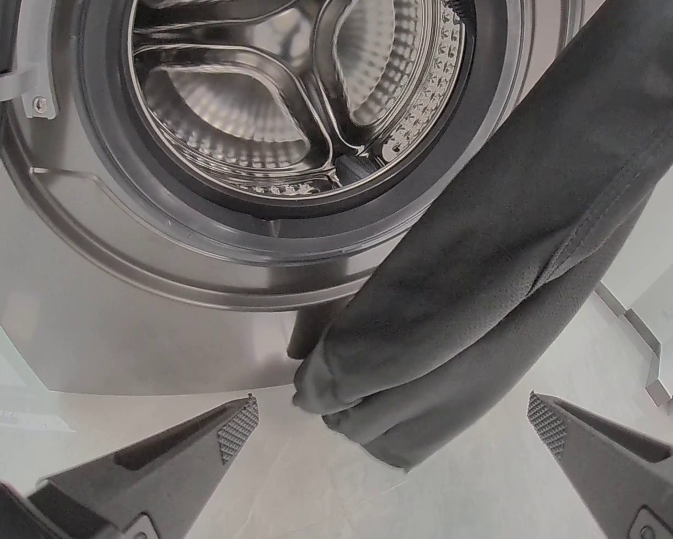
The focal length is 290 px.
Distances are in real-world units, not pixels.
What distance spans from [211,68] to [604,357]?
1.784 meters

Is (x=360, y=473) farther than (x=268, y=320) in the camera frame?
Yes

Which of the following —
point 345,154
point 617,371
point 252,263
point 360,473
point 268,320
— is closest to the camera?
point 252,263

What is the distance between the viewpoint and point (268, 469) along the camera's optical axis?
374 millimetres

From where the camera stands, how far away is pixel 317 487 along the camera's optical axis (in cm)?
37.5

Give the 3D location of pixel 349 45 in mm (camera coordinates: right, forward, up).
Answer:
(8, 377, 351)

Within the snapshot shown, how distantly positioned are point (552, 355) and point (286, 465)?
971 mm

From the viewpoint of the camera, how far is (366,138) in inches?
20.42

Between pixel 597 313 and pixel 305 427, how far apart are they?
199.0 cm

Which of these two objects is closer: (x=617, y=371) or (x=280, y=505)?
(x=280, y=505)

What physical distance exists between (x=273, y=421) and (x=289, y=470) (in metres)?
0.079

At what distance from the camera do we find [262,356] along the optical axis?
14.60 inches

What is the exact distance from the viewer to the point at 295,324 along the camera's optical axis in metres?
0.339

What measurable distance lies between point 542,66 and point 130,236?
375 millimetres

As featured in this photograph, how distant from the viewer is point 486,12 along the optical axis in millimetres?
155

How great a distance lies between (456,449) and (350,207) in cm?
51.2

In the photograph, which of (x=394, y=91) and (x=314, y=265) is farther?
(x=394, y=91)

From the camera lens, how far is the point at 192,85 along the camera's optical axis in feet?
1.213

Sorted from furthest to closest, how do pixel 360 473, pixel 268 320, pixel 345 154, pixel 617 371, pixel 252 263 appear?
pixel 617 371
pixel 345 154
pixel 360 473
pixel 268 320
pixel 252 263

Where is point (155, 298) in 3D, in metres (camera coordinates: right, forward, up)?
(-0.164, 0.242, -0.026)

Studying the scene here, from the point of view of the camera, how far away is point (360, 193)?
0.310m

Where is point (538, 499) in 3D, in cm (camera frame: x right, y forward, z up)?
(41.3, 42.3, -51.6)

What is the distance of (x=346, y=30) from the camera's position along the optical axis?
1.175 feet
